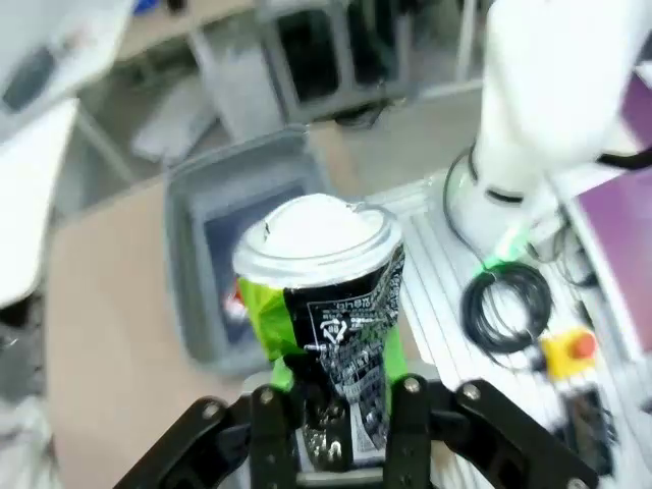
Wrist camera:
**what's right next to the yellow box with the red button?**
a coil of black cable is next to it, on its left.

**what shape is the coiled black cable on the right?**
it's looped into a rough ring.

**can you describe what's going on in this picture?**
a black gripper is holding a crinkled black and green package with a pale, rounded end. behind it there's a grey bin on a tan surface, and on the right a white robot arm stands on a ribbed metal base near some cables. the background is fairly blurry.

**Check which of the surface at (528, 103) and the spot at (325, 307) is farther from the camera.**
The surface at (528, 103).

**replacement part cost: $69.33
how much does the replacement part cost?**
the replacement part costs $69.33.

